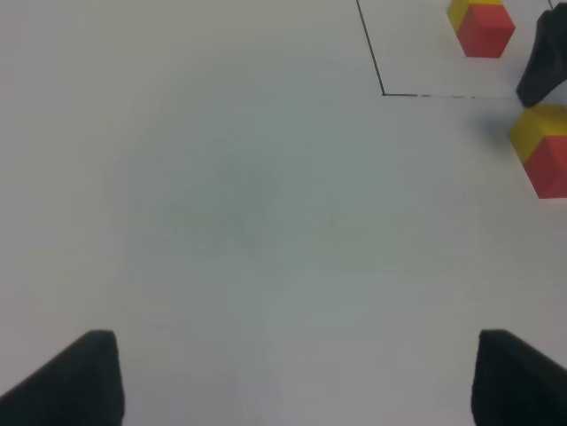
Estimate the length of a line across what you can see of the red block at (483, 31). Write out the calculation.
Physical size ≈ 5.9 cm
Edges: (459, 31), (514, 31)
Size in the image = 514 − 459 = 55 px
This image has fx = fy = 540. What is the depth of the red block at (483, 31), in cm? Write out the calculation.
Distance = focal length × physical size / size in the image = 540 × 5.9 / 55 = 57.9 cm
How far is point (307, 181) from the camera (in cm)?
45.9
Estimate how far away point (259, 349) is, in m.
0.36
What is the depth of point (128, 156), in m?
0.45
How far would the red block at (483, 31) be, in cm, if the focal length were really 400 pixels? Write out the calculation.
Distance = focal length × physical size / size in the image = 400 × 5.9 / 55 = 42.9 cm
